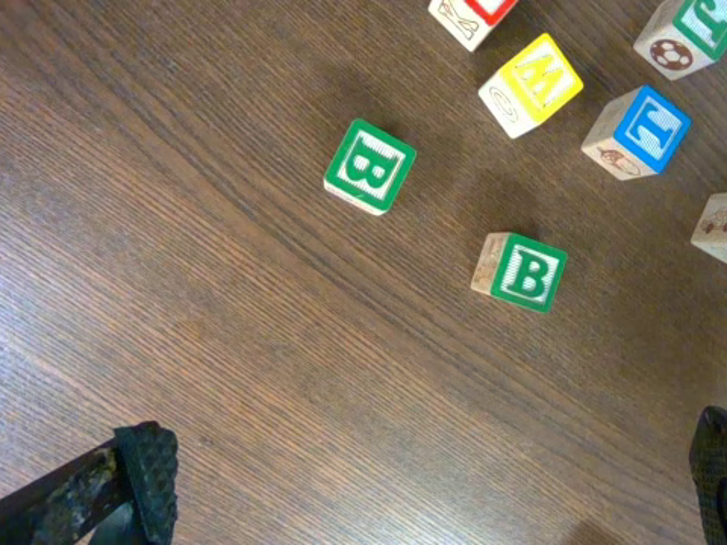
Hey, how wide's the green cube near x=373, y=161?
~0.029m.
